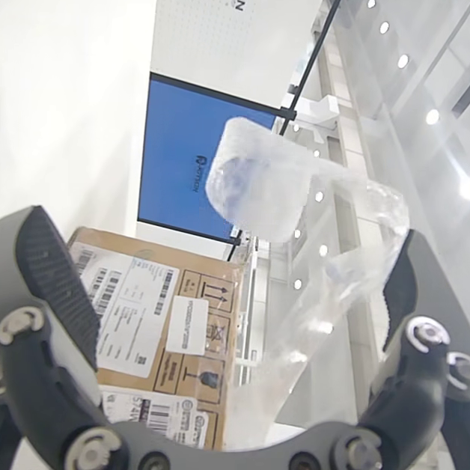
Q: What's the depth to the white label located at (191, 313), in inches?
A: 11 in.
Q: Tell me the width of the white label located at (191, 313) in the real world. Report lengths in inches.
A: 1 in.
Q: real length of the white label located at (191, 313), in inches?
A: 2 in.
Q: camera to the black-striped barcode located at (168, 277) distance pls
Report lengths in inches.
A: 12 in.
